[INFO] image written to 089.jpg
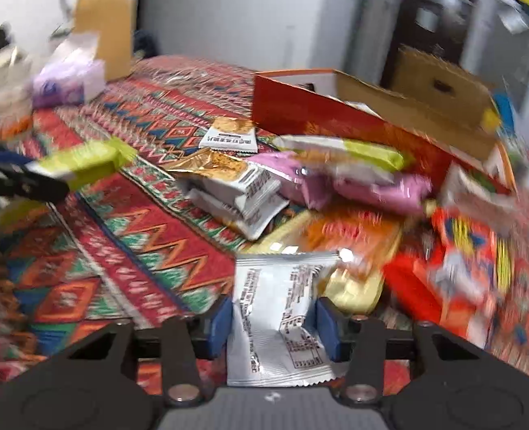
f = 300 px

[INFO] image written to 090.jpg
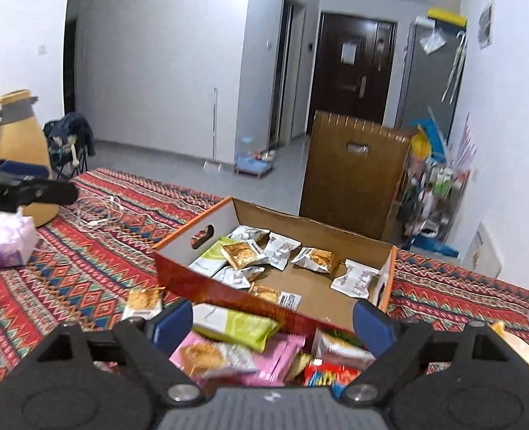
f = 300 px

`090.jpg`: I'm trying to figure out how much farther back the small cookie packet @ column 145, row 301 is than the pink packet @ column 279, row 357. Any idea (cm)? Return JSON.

{"estimate_cm": 9}

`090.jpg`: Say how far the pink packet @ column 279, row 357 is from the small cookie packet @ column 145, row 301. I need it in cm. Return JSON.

{"estimate_cm": 21}

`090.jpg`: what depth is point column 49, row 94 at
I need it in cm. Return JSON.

{"estimate_cm": 209}

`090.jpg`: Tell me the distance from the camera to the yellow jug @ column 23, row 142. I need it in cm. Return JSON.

{"estimate_cm": 48}

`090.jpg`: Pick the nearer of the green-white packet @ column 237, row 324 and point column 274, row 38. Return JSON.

{"estimate": "green-white packet @ column 237, row 324"}

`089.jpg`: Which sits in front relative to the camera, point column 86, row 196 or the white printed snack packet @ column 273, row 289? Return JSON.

{"estimate": "white printed snack packet @ column 273, row 289"}

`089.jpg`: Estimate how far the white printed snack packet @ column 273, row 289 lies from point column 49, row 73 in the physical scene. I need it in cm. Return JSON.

{"estimate_cm": 53}

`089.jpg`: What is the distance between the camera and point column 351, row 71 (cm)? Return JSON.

{"estimate_cm": 346}

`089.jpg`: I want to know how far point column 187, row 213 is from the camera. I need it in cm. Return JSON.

{"estimate_cm": 23}

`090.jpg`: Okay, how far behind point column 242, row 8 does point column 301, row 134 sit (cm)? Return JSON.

{"estimate_cm": 244}

